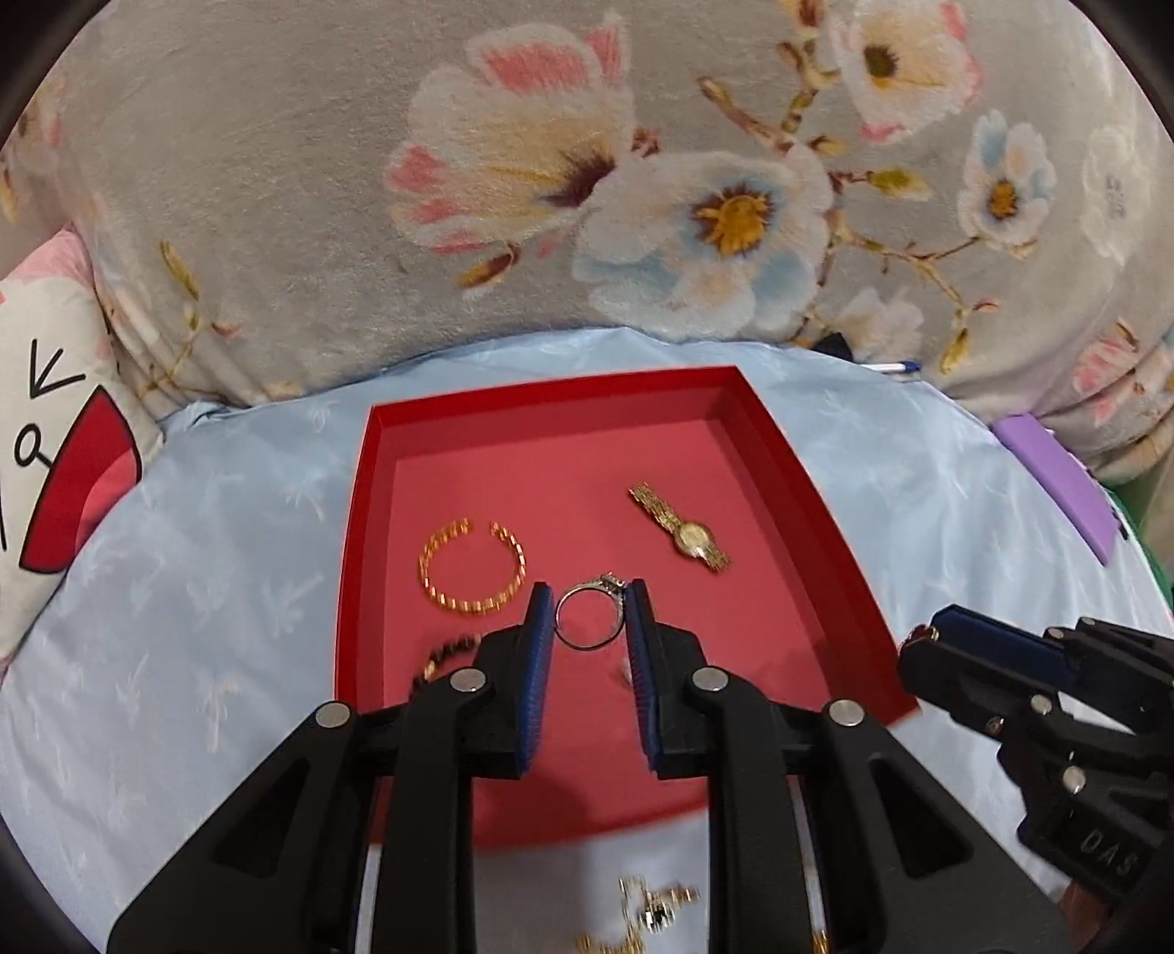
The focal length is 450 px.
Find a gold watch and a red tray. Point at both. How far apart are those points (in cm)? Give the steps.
Gold watch: pixel (695, 541), depth ≈ 24.9 cm
Red tray: pixel (548, 459), depth ≈ 29.4 cm
Difference across the image ≈ 9.9 cm
Depth difference = 29.4 - 24.9 = 4.5 cm
Straight-line distance = √(difference across the image² + depth difference²) = √(9.9² + 4.5²) = 10.9 cm
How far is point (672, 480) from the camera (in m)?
0.285
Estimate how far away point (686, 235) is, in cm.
31.6
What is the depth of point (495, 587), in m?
0.233
